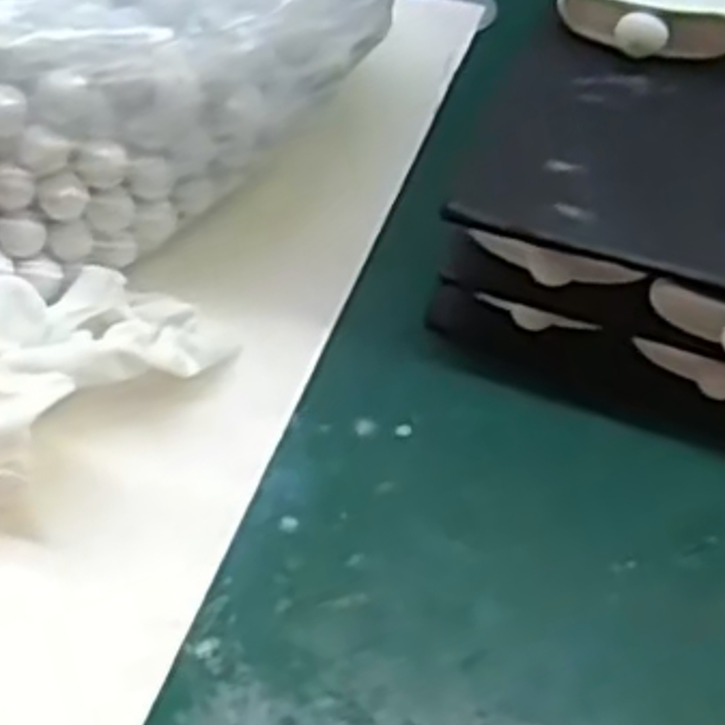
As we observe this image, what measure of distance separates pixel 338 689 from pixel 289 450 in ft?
0.272

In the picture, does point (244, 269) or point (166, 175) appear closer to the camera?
point (166, 175)

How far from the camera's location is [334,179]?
0.483 m

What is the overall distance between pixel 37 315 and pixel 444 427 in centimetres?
13.6

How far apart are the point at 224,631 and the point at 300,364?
0.100m

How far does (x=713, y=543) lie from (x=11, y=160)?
0.819ft

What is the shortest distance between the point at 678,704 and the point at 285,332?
17.6 centimetres

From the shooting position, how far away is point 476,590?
36.9 cm

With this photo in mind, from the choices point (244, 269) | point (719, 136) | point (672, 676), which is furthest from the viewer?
point (244, 269)

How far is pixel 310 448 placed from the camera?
39.8cm

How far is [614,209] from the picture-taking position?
375 millimetres

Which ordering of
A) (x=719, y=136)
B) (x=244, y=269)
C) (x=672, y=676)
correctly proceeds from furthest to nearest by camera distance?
1. (x=244, y=269)
2. (x=719, y=136)
3. (x=672, y=676)

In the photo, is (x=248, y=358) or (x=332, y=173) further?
(x=332, y=173)

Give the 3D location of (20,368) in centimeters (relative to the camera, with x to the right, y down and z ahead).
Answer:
(-10.6, 0.2, 37.8)

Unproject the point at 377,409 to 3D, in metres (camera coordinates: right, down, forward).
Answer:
(0.005, 0.016, 0.407)

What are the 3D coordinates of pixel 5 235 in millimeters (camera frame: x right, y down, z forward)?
(-119, -42, 408)

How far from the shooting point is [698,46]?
16.22 inches

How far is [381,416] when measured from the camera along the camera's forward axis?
16.00 inches

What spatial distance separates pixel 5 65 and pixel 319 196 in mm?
132

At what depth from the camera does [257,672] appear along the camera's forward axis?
350 mm

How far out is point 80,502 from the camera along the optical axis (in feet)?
1.264

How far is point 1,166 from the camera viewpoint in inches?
15.60
